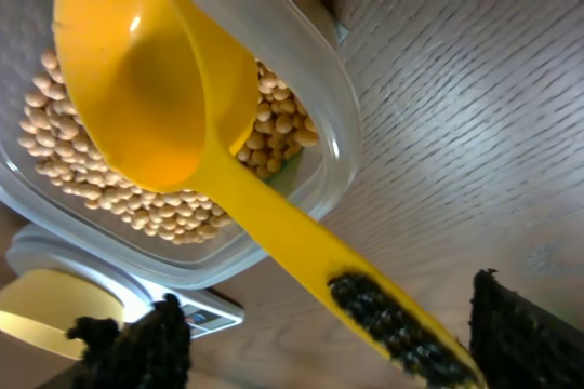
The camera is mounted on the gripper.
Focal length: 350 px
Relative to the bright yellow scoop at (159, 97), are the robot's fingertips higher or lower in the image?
Lower.
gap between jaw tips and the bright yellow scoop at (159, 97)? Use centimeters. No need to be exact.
9cm.
